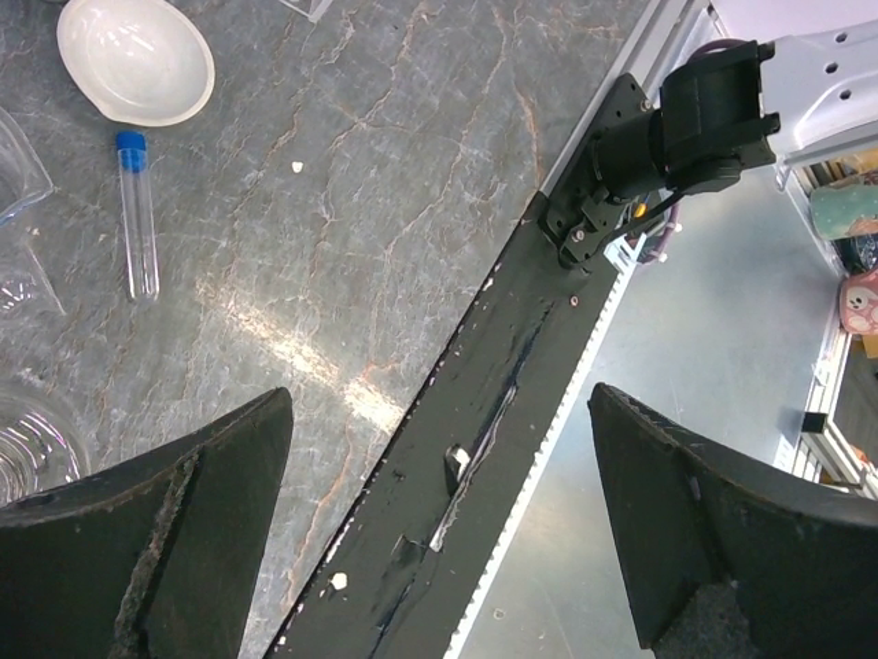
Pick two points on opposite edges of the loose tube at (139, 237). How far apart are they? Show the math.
True size: about 8.2 cm
Edges: (130, 130), (145, 297)
Size in pixels = sqrt((145 - 130)^2 + (297 - 130)^2) = 168 px
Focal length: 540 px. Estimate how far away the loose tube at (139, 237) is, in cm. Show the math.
Distance from the camera = focal length * true size / size in pixels = 540 * 8.2 / 168 = 26.4 cm
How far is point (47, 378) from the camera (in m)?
0.247
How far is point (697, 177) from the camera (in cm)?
38.1
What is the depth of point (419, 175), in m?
0.372
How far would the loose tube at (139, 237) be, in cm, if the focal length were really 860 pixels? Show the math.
Distance from the camera = focal length * true size / size in pixels = 860 * 8.2 / 168 = 42.0 cm
